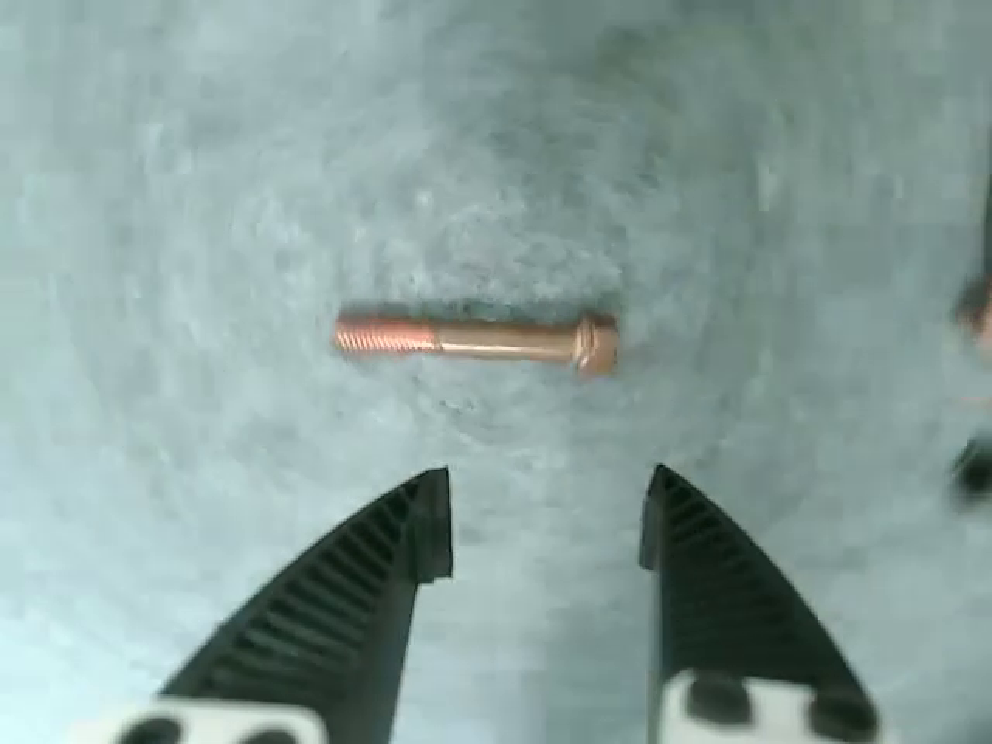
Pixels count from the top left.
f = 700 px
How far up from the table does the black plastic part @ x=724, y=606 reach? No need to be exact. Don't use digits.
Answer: Twelve centimetres
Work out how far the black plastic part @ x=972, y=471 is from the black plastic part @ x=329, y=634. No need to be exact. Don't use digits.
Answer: Twenty-one centimetres
